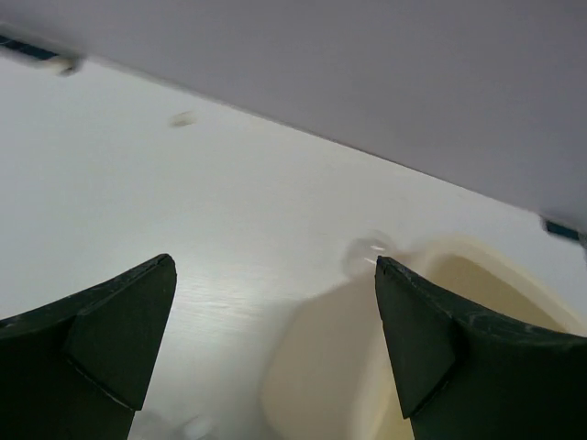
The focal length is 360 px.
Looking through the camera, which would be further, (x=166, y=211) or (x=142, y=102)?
(x=142, y=102)

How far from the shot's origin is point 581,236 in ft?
2.44

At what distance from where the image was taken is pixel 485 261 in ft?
0.91

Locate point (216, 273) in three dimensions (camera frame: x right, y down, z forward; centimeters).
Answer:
(-9.0, 6.5, 46.8)

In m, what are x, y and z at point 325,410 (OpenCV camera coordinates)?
(0.049, 0.237, 0.454)

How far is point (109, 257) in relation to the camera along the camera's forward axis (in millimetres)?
433

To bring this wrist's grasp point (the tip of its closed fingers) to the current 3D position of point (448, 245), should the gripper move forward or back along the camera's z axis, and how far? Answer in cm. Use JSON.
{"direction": "forward", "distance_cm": 12.2}

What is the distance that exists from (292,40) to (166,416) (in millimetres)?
459

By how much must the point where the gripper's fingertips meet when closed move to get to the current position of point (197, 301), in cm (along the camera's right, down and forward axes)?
(-10.6, 8.0, 30.0)

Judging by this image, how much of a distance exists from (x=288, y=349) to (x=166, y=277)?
0.36 metres

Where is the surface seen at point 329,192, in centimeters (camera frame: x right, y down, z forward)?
(6.7, -4.8, 56.5)

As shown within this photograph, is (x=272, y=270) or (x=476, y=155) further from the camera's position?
(x=476, y=155)

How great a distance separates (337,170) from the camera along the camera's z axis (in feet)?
1.91

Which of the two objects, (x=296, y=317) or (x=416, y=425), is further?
(x=296, y=317)

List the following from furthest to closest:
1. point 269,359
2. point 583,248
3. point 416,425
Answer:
point 583,248 → point 269,359 → point 416,425

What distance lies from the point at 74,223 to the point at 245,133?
26.4 cm

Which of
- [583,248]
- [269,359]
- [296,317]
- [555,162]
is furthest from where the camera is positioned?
[583,248]

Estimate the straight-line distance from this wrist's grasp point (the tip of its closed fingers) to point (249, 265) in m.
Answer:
0.34

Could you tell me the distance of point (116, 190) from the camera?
460mm

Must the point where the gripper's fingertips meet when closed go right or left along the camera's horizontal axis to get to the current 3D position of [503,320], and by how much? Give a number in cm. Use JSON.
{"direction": "right", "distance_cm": 5.5}

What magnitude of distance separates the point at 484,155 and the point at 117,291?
0.63 meters

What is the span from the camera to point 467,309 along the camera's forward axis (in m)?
0.09

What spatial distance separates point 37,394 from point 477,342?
0.09 m

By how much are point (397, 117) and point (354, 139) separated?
0.08 metres

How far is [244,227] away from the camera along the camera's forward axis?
19.73 inches

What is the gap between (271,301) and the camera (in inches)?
18.89

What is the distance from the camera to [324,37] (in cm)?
41.9
